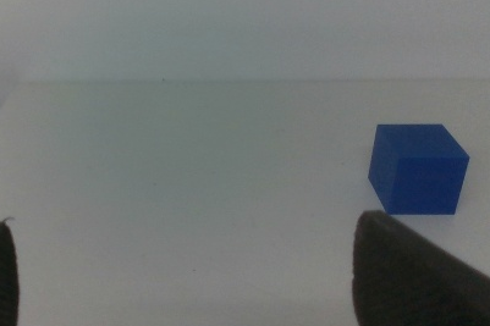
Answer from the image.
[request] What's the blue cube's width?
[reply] 69 mm
